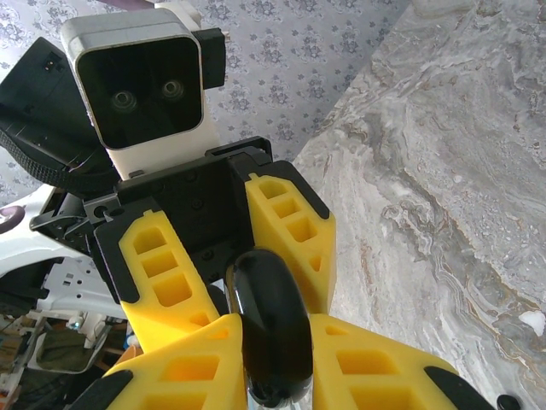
What is the direct line distance between the point at [347, 84] and the case seen at [269, 329] (mm)?
759

Tell me how far into the scene the case seen at [269, 329] sits, measured from the camera. Measure in mm.
84

How big is the depth gap between the point at [439, 130] and the point at [90, 137] (mm)?
249

How far off is the point at [336, 353] from whoever took this picture (mm)?
69

The point at [347, 84] is how far from the camera (mm)?
758

I'd like the distance from the camera to the point at [316, 121]. Measure in mm.
780

Distance between the point at [336, 353] and the point at [243, 112] please
Measure in mm.
694

please estimate depth for the point at [513, 334]
Measure in mm.
306

